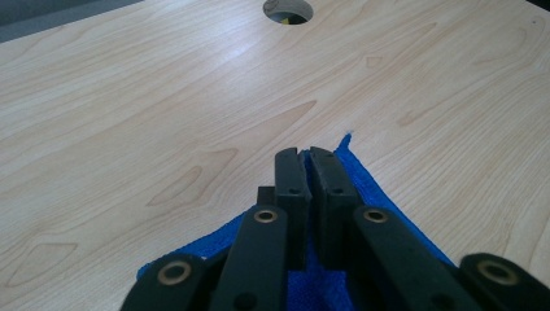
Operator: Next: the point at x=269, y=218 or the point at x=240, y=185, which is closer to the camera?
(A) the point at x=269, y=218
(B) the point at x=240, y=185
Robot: (A)
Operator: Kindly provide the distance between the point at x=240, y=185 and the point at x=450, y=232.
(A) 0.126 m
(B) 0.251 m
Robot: (A)
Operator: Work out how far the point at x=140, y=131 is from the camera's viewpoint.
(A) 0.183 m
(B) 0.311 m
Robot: (A)
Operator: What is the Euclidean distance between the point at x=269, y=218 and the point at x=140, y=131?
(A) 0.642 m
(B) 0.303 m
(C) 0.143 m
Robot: (C)
